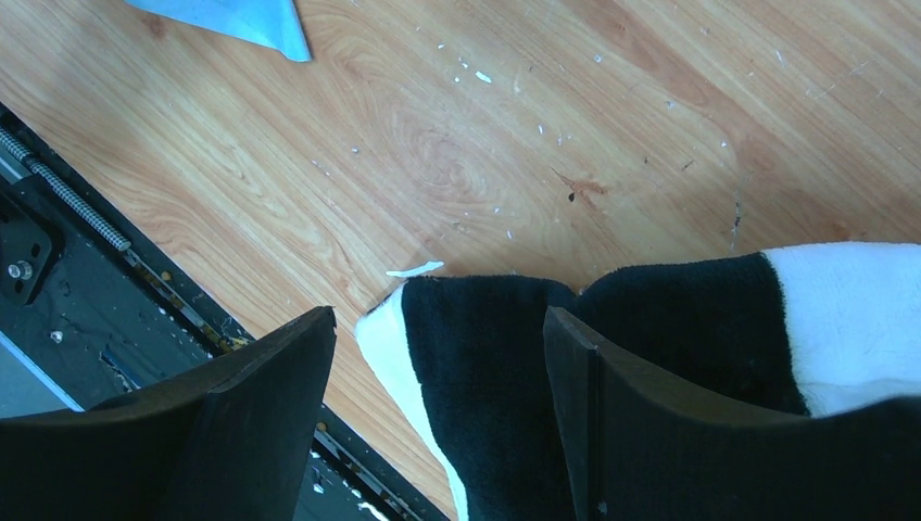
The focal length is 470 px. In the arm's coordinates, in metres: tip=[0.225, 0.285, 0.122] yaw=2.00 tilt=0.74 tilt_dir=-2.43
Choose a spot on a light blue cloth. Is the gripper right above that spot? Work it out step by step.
Light blue cloth: at (260, 22)
Spot straight below the gripper: (471, 285)
Gap right in the picture ≈ -0.129 m
Gap up in the picture ≈ 0.128 m
Picture right, in the arm's axes = (cos(yaw), sin(yaw)) = (cos(2.00), sin(2.00)) = (-0.416, 0.909)
Picture up, in the arm's axes = (-sin(yaw), cos(yaw)) = (-0.909, -0.416)
Move = gap right × picture right + gap up × picture up = -0.129 × (-0.416, 0.909) + 0.128 × (-0.909, -0.416) = (-0.063, -0.171) m
Goal = tip + move = (0.225, 0.285) + (-0.063, -0.171) = (0.162, 0.114) m
Distance to move = √((-0.063)² + (-0.171)²) = 0.182 m
Lined up (within 0.02 m)? 0.182 ≥ 0.02, so no
